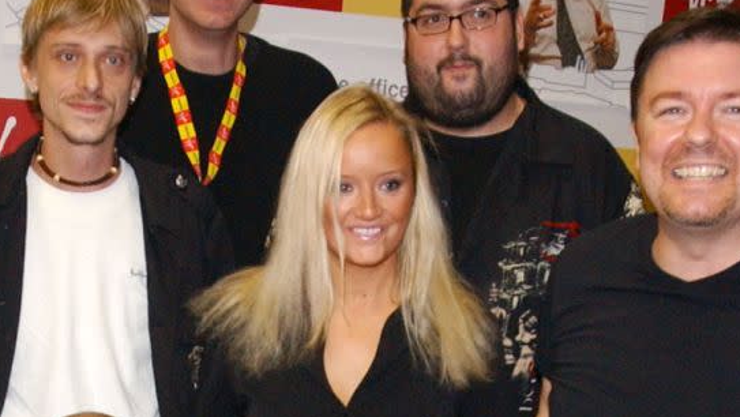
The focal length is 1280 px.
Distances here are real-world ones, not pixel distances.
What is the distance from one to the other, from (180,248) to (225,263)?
0.77ft

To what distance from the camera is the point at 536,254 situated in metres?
3.51

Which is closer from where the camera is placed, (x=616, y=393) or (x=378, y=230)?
(x=616, y=393)

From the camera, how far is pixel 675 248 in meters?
2.60

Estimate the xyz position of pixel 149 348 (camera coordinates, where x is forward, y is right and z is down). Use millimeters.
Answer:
(3305, -577, 366)

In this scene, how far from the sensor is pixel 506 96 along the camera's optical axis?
12.2 feet

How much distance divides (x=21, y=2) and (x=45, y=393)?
1773 millimetres

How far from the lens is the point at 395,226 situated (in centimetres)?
308

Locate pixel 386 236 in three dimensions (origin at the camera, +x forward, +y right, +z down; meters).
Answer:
(3.06, 0.04, 0.07)

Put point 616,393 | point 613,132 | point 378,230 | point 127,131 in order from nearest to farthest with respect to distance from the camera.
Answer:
point 616,393
point 378,230
point 127,131
point 613,132

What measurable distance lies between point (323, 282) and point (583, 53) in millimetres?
2617

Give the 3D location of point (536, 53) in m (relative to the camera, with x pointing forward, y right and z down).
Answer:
(5.29, 0.68, -0.63)

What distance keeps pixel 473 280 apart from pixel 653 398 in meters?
1.06

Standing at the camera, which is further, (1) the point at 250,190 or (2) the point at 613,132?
(2) the point at 613,132

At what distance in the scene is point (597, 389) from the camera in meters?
2.61

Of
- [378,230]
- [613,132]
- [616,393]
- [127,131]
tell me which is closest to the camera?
[616,393]

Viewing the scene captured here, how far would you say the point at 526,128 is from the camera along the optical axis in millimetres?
3664

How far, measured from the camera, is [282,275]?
3.09 metres

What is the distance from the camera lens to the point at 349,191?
10.1 feet

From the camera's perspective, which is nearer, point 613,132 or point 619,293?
point 619,293

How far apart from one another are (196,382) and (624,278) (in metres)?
1.21

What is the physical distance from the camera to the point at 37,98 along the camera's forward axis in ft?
11.3

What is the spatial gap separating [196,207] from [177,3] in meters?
0.69
